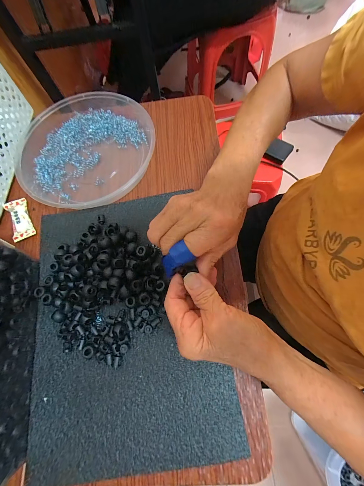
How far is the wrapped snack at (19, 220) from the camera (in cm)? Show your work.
Endpoints: (13, 200), (25, 239)
Actual size: about 6.6 cm
Apparent size = sqrt((25 - 13)^2 + (239 - 200)^2) = 41 px
Focal length: about 200 px
Distance from the camera = focal length * actual size / apparent size = 200 * 6.6 / 41 = 32.2 cm
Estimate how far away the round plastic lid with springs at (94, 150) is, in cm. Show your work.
Endpoints: (17, 150), (154, 150)
Actual size: about 23.7 cm
Apparent size = 154 - 17 = 137 px
Distance from the camera = focal length * actual size / apparent size = 200 * 23.7 / 137 = 34.6 cm
